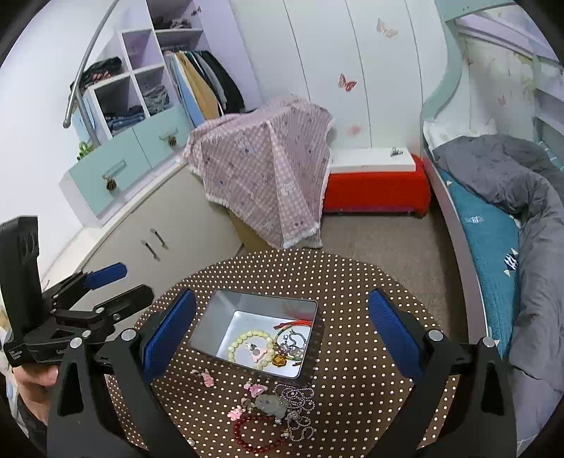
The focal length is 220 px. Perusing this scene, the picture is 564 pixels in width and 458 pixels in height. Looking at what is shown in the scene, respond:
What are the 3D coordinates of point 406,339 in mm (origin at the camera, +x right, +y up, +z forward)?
(49, -43, 66)

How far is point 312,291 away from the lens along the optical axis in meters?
0.319

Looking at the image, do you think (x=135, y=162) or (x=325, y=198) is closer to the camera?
(x=135, y=162)

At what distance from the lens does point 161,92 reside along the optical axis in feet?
2.970

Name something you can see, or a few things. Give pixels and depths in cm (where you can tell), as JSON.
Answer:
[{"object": "red bench", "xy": [377, 190], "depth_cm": 124.5}, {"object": "grey duvet", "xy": [510, 183]}, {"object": "round brown polka-dot table", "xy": [352, 288], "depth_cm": 30.1}, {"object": "pale green bead bracelet", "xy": [245, 336]}, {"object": "ball chain", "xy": [301, 398]}, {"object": "dark red bead bracelet", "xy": [257, 437]}]

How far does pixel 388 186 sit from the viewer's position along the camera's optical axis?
1198mm

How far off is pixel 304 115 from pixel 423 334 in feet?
4.038

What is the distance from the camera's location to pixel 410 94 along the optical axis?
103.8 cm

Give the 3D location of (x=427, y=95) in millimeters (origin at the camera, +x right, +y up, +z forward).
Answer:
(963, 887, 988)

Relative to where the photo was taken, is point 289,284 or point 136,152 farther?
point 136,152

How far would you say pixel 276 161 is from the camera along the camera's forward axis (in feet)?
2.878

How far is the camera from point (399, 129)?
4.060 ft

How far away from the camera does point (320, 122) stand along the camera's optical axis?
3.936ft

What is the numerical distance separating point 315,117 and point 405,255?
3.174ft

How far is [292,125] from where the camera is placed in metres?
0.975

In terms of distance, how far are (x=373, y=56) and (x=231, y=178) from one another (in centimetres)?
118.7

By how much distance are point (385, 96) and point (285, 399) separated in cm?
157.8
